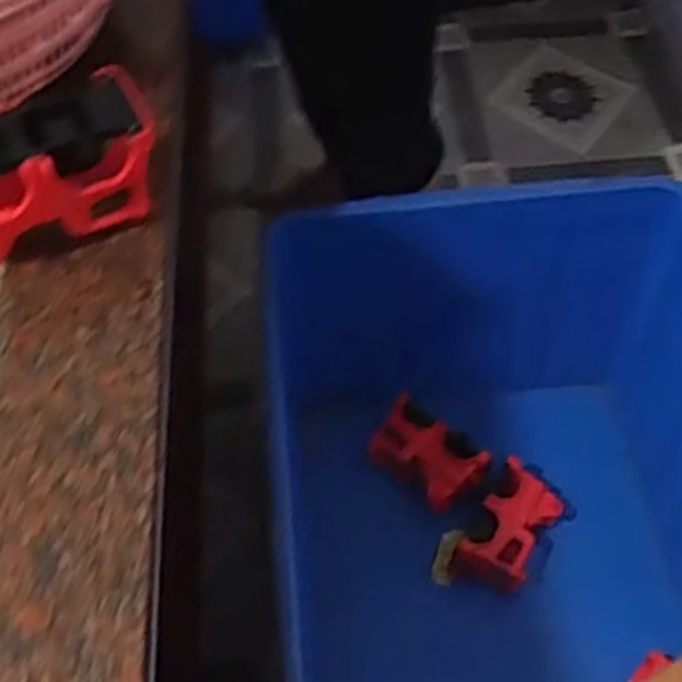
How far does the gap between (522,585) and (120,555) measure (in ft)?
2.670

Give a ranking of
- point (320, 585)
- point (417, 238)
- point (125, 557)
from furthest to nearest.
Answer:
point (320, 585)
point (417, 238)
point (125, 557)

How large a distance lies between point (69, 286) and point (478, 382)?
74.8 centimetres

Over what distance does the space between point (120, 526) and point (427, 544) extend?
734mm

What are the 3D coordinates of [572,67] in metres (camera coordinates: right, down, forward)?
(0.447, -0.526, 1.744)

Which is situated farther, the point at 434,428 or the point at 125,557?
the point at 434,428

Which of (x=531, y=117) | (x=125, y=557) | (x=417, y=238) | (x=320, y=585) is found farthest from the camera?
(x=531, y=117)

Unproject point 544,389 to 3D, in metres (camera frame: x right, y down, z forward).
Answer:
(0.285, 0.067, 1.281)

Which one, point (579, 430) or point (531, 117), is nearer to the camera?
point (579, 430)

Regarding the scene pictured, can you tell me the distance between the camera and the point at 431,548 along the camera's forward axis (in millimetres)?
1199

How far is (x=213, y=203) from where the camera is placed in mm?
1540

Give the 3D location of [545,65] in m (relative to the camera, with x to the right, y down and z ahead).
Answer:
(0.395, -0.533, 1.749)

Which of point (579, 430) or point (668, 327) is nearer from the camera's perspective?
point (668, 327)

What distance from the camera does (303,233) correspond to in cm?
108.0

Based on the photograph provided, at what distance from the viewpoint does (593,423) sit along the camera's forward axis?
1.256 m

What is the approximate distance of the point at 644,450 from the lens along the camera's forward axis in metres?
1.201

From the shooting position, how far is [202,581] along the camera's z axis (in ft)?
3.860

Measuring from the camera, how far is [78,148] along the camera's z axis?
0.602 metres

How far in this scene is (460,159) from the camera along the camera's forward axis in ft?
5.549

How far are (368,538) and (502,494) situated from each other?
0.599ft

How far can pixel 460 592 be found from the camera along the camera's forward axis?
120.0 centimetres

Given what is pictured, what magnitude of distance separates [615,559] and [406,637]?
0.291 metres

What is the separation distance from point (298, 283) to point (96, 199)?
52.7 cm
